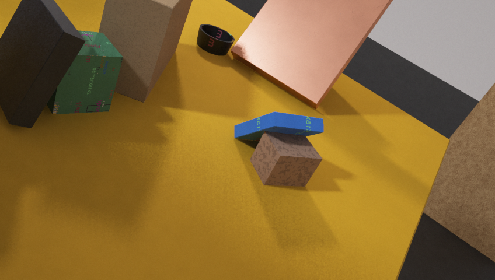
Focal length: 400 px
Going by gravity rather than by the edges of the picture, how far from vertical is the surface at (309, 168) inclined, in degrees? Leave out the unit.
0
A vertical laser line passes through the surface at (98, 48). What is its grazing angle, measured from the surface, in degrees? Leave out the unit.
90
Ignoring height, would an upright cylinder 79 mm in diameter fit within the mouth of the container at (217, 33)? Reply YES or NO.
NO
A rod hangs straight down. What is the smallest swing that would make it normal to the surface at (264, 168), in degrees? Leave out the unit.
90
